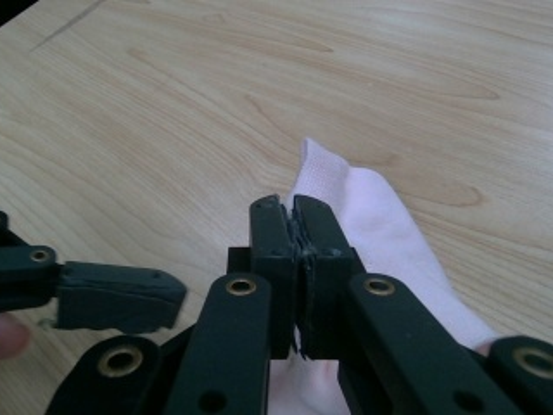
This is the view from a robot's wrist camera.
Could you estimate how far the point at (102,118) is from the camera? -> 24.1 cm
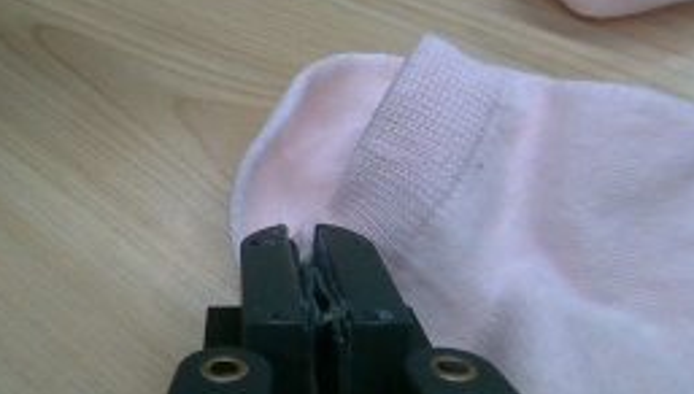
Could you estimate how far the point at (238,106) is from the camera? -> 14.6 cm
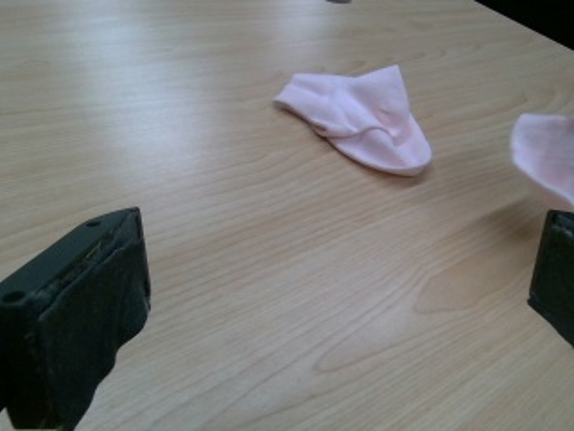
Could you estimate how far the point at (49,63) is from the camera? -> 28.5 cm
